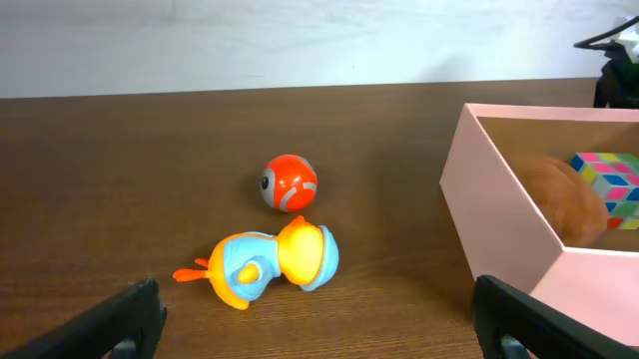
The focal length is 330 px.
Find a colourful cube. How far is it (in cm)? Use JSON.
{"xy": [609, 170], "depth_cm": 31.0}
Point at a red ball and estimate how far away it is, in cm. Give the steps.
Pixel: (290, 178)
Endpoints: (261, 182), (317, 182)
Size in the image = 317 − 261 = 56 px
Real size ≈ 5.5 cm
Depth = focal length × real size / size in the image = 330 × 5.5 / 56 = 32.4 cm
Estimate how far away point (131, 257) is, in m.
0.294
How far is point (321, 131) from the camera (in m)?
0.477
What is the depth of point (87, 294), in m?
0.264
